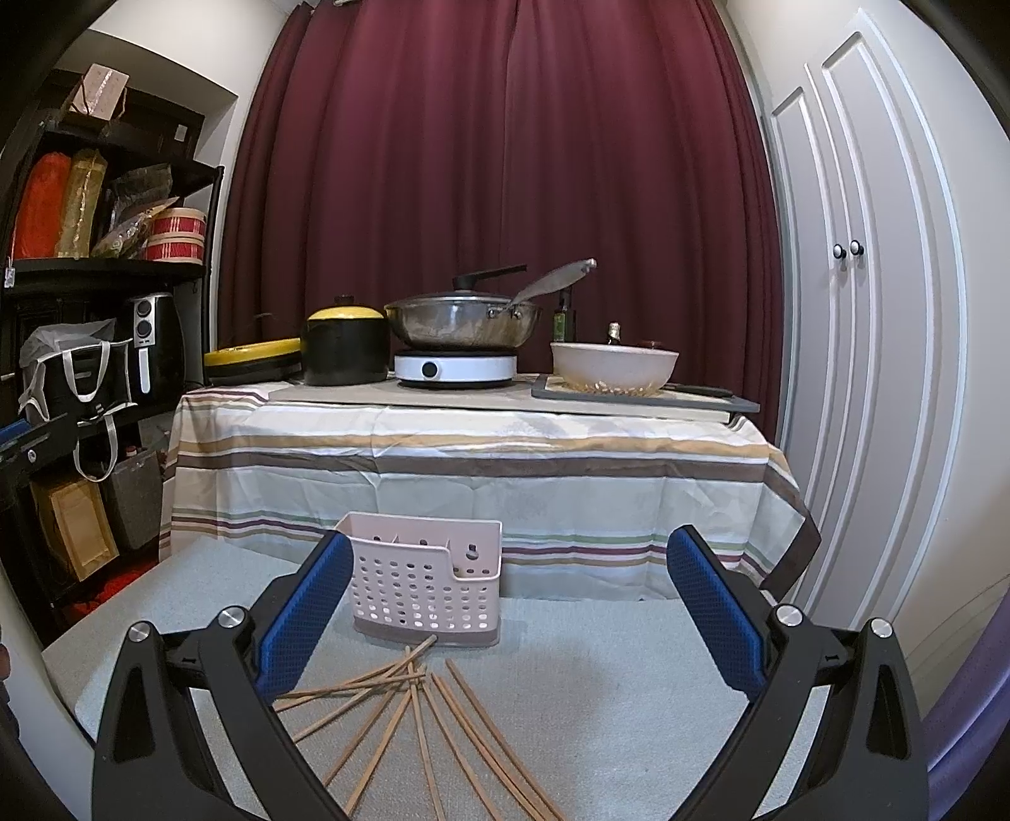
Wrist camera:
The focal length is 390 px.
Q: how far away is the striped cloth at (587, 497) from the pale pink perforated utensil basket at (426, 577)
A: approx. 0.272 m
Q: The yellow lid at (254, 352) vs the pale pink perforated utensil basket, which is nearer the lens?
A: the pale pink perforated utensil basket
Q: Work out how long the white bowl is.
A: approx. 0.208 m
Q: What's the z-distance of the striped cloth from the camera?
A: approx. 0.557 m
